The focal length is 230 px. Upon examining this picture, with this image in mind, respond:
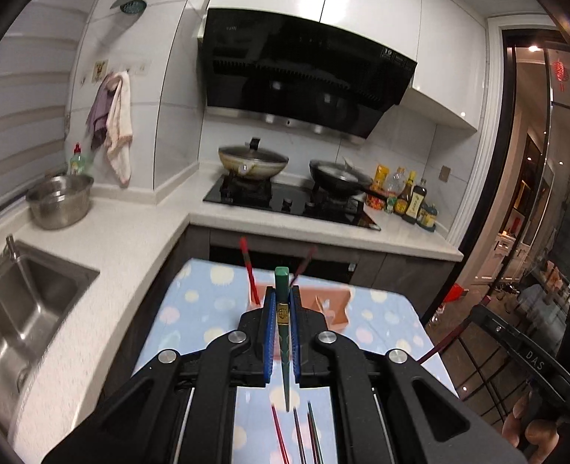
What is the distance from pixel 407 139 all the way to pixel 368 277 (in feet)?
3.107

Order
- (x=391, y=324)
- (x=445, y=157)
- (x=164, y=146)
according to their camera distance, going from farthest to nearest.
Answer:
(x=445, y=157) → (x=164, y=146) → (x=391, y=324)

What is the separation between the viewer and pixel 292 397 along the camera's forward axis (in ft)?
1.063

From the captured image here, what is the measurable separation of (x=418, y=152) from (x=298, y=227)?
110.2cm

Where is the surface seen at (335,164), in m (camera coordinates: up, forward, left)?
(0.327, 1.058, -0.244)

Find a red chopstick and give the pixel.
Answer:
(249, 269)

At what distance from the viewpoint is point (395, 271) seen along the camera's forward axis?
95.1 centimetres

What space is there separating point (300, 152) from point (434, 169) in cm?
89.5

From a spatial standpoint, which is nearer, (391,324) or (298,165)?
(391,324)

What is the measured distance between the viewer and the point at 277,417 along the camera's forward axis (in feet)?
0.926

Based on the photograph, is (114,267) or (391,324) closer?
(114,267)

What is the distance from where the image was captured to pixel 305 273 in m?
0.906

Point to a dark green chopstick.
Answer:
(282,318)

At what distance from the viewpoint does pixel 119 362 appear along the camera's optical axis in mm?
301

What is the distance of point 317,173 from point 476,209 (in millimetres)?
895

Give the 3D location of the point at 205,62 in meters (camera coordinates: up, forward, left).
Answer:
(0.762, 0.777, 0.357)

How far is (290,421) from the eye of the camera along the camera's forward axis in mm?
279

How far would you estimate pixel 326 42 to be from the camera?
66.0 cm

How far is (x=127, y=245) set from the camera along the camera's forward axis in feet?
1.607
